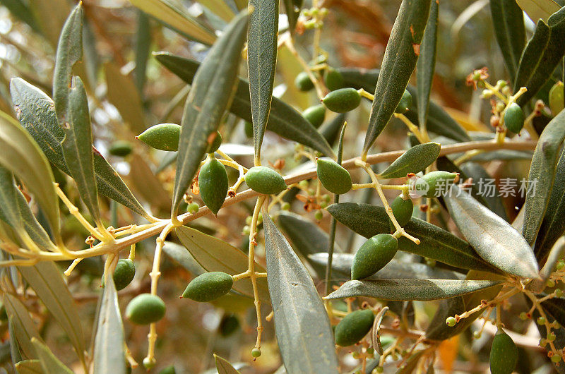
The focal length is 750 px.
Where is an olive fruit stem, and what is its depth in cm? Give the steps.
Position in the image: (253, 266)
Endpoints: (257, 198), (257, 348)
Span in pixels = 348 - 198 = 150 px
Actual span ~ 4.2 cm
Depth = focal length * actual span / span in pixels = 750 * 4.2 / 150 = 21.0 cm
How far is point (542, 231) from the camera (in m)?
0.209
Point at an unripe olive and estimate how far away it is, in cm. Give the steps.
Position in the image: (213, 184)
Endpoints: (212, 157), (215, 214)
Span in pixels = sqrt((215 - 212)**2 + (214 - 157)**2) = 57 px
Actual span ~ 1.5 cm
Depth = focal length * actual span / span in pixels = 750 * 1.5 / 57 = 19.7 cm
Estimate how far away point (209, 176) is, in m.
0.197
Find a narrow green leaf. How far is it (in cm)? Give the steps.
Position in the image: (207, 102)
Endpoints: (171, 212), (243, 12)
Span in pixels = sqrt((243 - 171)**2 + (212 - 12)**2) = 213 px
Actual span ~ 5.0 cm
Depth = focal length * actual span / span in pixels = 750 * 5.0 / 213 = 17.6 cm
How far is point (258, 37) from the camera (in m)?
0.215
